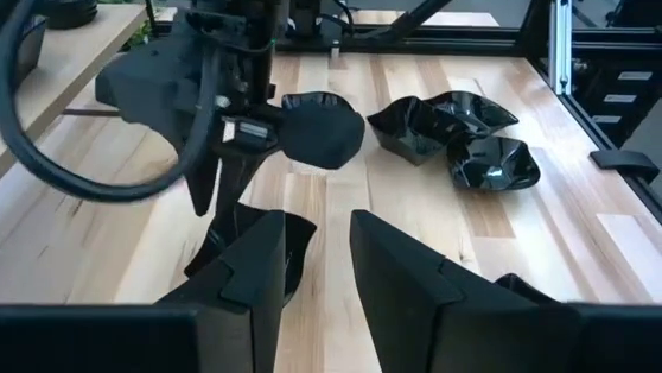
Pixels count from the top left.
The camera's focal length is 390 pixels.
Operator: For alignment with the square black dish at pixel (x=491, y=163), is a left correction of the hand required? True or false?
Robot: False
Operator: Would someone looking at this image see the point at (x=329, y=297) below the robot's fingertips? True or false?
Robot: True
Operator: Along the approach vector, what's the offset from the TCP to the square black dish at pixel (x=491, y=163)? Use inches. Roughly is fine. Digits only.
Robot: 11
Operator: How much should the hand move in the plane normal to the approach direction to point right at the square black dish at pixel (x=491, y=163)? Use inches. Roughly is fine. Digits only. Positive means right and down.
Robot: [8, 3]
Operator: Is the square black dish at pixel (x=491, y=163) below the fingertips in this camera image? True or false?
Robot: False
